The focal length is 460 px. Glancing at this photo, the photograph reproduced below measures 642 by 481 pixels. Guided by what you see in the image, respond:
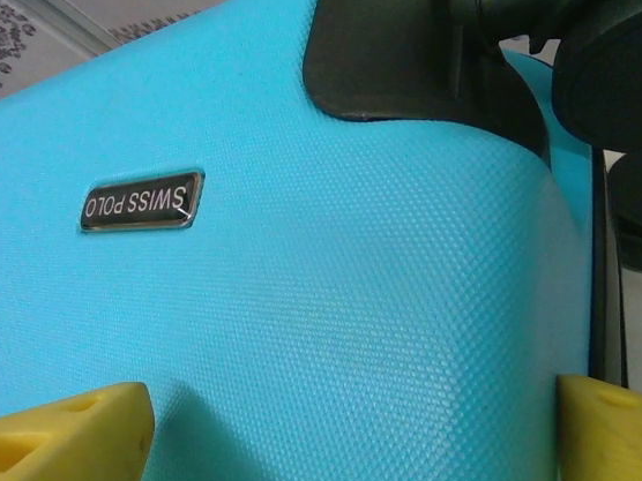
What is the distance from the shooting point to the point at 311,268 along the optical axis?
0.301 feet

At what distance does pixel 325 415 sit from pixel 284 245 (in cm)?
3.5

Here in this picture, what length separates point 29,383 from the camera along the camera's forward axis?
0.443 ft

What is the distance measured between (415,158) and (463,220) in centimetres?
1.6

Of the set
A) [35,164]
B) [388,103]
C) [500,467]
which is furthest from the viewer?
[35,164]

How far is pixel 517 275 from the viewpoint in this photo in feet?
0.257

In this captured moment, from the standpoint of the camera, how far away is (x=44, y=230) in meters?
0.158

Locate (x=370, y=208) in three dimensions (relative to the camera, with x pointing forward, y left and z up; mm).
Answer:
(89, -10, 6)

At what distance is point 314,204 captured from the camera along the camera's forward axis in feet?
0.315

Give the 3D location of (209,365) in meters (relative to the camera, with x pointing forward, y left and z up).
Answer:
(0.099, 0.024, -0.027)

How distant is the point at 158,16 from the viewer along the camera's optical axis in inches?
20.55

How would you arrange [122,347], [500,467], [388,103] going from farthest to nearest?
[122,347]
[388,103]
[500,467]

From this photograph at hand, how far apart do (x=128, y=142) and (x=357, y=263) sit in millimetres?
96

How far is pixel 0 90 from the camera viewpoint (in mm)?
588

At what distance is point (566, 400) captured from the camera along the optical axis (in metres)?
0.080

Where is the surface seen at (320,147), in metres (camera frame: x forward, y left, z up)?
(0.100, 0.000, 0.021)

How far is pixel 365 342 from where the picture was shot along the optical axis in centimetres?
8.1

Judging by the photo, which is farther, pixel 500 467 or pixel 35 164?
pixel 35 164

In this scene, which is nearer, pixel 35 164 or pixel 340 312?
pixel 340 312

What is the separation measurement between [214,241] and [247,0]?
0.074 metres

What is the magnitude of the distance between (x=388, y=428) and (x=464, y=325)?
0.069 ft

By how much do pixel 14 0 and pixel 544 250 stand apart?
0.717m

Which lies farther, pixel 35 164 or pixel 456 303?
pixel 35 164
